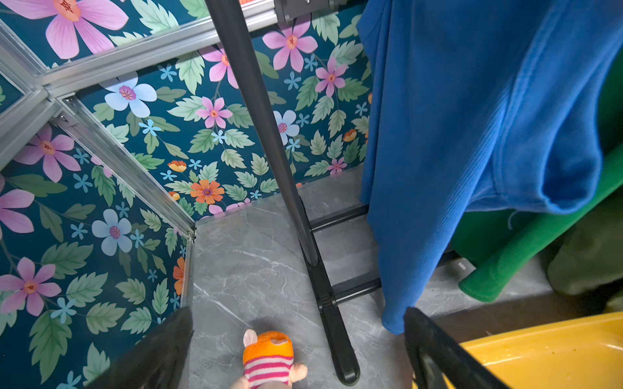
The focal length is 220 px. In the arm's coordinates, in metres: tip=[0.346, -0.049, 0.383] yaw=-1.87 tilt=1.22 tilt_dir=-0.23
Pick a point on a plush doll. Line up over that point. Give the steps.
Plush doll: at (271, 371)
Going straight down, the gripper lands at: (344, 384)
Error right in the image ≈ -0.106 m
Error up in the image ≈ 0.012 m
Image right, in the arm's axes = (cos(yaw), sin(yaw)) = (cos(-1.87), sin(-1.87)) = (-0.295, -0.956)
Image up, in the arm's axes = (-sin(yaw), cos(yaw)) = (0.956, -0.295)
Move = error right × image right + error up × image up = -0.106 × (-0.295, -0.956) + 0.012 × (0.956, -0.295) = (0.043, 0.098) m
New position = tip + move = (0.346, -0.049) + (0.043, 0.098) = (0.389, 0.049) m
Length of the move = √(0.043² + 0.098²) = 0.107 m
Lined up before moving (within 0.02 m)? 0.107 ≥ 0.02, so no
